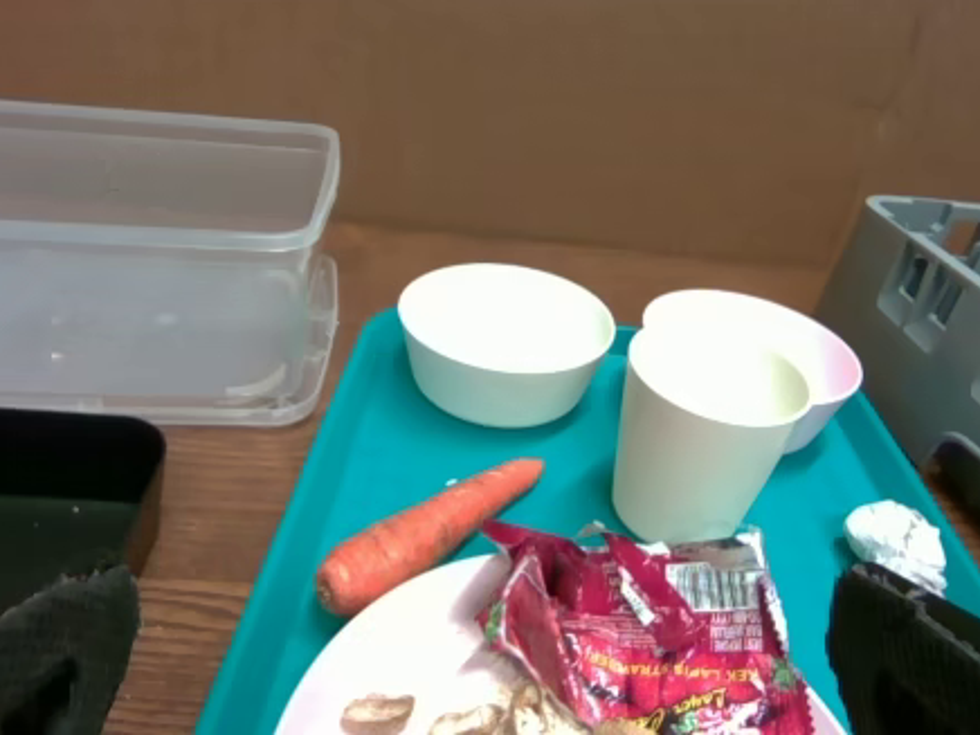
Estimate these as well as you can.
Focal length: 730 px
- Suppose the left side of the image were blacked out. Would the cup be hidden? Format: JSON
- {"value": "no"}
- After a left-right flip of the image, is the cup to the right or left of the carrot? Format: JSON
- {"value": "left"}
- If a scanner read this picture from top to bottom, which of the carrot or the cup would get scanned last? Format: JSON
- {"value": "the carrot"}
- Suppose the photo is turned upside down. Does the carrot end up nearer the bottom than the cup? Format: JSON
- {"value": "no"}
